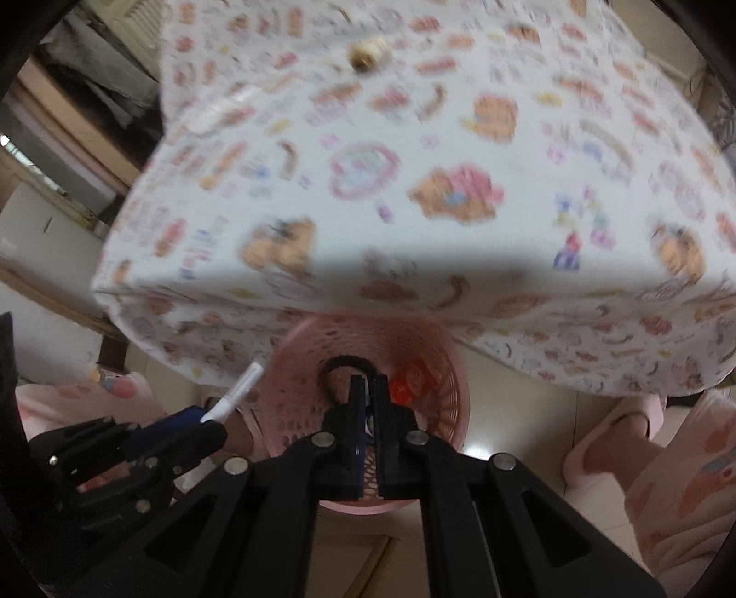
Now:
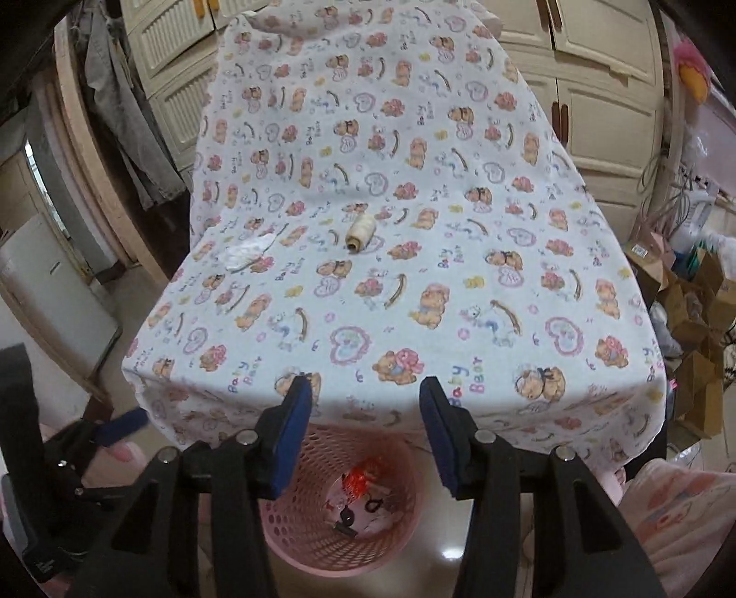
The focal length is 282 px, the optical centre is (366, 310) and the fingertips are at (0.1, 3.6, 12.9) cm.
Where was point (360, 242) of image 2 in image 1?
[371, 58]
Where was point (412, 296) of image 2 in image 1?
[459, 106]
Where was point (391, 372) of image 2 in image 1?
[445, 202]
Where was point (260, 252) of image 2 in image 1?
[237, 104]
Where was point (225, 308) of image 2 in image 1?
[193, 176]
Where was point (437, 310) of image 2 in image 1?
[504, 123]
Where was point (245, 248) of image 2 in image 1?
[219, 105]
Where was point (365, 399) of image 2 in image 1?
[399, 253]
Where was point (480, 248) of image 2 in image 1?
[542, 72]
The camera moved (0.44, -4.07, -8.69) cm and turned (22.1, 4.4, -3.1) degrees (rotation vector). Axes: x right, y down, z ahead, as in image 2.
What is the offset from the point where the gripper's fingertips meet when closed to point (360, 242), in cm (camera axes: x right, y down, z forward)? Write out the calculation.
Match in image 1: (371, 58)
Lens distortion: too large to triangulate
Depth ≈ 28.1 cm
Right of the camera ≈ -0.6 cm
Down from the camera ≈ -7.0 cm
Offset = (right, down, depth) − fingertips = (-0.6, -7.0, 28.1) − (0.1, 3.6, 12.9) = (-0.7, -10.6, 15.2) cm
Would closing now pinch that exact spot? no
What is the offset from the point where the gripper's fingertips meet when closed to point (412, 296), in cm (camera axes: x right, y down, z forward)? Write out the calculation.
Match in image 1: (459, 106)
Lens distortion: too large to triangulate
Depth ≈ 23.4 cm
Right of the camera = (x − centre x) × depth ÷ focal length = (412 − 366) × 23.4 ÷ 282 = 3.8 cm
Down from the camera = (y − centre y) × depth ÷ focal length = (296 − 310) × 23.4 ÷ 282 = -1.2 cm
Offset = (right, down, depth) − fingertips = (3.8, -1.2, 23.4) − (0.1, 3.6, 12.9) = (3.7, -4.8, 10.5) cm
Would closing now pinch that exact spot? no
